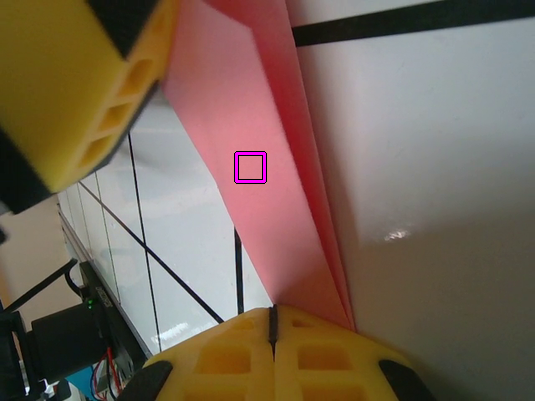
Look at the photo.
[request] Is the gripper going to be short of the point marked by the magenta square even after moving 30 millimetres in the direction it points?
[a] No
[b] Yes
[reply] [a] No
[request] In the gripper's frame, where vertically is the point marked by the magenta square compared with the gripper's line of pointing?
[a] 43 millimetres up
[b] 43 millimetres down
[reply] [a] 43 millimetres up
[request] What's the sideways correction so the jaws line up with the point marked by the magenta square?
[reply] 6 millimetres left.
